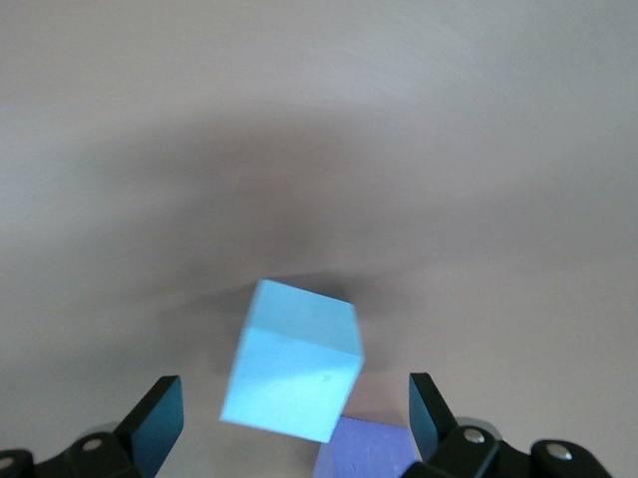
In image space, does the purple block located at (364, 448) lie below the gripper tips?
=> Yes.
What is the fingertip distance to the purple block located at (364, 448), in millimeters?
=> 132mm away.
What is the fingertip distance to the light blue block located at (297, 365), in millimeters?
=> 46mm away.
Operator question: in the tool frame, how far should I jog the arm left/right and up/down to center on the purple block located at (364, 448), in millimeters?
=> Shift 41mm to the right and 92mm down.
